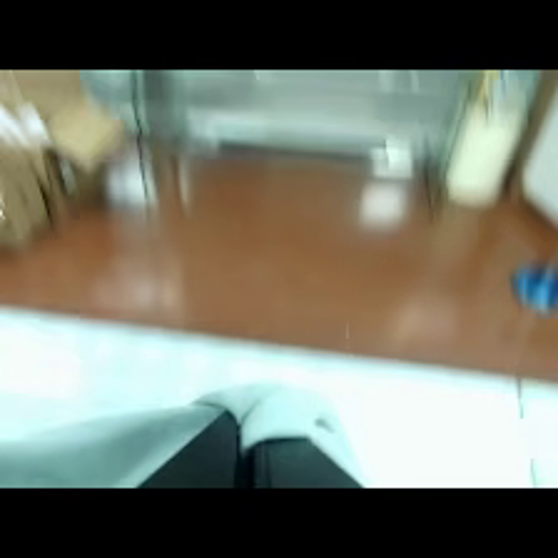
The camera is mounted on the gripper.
Prompt: How much farther away does pixel [397, 120] sit than pixel [491, 255]?
Response: 15.4 cm

Prompt: Which object, pixel [394, 153] or pixel [524, 230], has more distance to the camera?
Response: Pixel [394, 153]

Prompt: Give the depth of pixel [402, 404] relative to the camera.
Response: 62.7 cm

Prompt: Give me the range from the camera to pixel [491, 208].
Response: 95.4 cm

Prompt: Tell me how far into the scene pixel [317, 220] sits, measured from the camera.
Response: 91.4 cm

